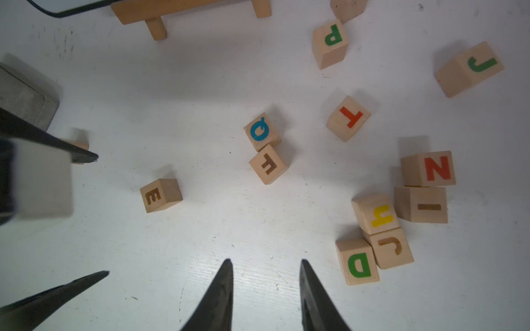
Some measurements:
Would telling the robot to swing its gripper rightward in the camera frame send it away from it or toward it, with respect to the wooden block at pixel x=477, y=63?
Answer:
toward it
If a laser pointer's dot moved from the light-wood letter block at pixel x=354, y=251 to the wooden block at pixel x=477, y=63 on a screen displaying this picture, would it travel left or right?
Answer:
right
